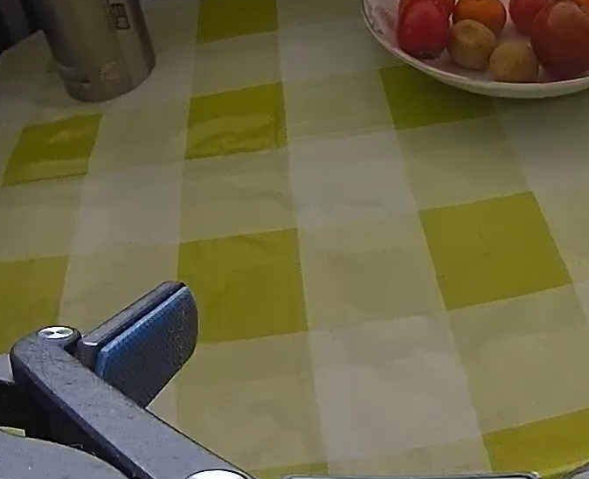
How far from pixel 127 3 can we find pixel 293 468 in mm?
274

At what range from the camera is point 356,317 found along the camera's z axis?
0.27m

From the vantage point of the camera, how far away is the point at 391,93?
1.154 feet

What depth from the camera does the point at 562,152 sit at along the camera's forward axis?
0.996 ft

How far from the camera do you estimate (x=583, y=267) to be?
0.26 m

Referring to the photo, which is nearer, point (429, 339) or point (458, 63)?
point (429, 339)

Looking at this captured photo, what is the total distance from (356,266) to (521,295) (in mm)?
71

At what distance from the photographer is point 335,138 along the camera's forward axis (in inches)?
13.20

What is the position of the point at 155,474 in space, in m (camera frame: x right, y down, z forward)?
(-0.017, 0.027, 0.070)

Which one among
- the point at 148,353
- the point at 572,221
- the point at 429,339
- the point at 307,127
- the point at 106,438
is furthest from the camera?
the point at 307,127

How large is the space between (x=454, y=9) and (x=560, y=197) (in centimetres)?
13.5

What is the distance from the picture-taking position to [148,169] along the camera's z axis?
341 mm

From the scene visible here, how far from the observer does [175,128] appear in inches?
14.16

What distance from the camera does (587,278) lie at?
0.842 ft

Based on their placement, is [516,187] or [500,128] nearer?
[516,187]

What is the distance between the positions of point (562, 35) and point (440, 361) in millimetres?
182

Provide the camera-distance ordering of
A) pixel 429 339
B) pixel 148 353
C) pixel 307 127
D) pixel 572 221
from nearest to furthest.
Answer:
pixel 148 353
pixel 429 339
pixel 572 221
pixel 307 127

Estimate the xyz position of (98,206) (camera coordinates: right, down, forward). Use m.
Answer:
(-0.102, -0.014, 0.327)

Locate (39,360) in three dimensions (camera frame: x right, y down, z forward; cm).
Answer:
(-3.9, 1.9, 9.4)

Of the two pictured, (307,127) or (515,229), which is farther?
(307,127)

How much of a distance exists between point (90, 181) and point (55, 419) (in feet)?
0.88

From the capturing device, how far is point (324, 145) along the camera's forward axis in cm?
33.4

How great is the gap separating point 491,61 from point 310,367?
0.613 ft
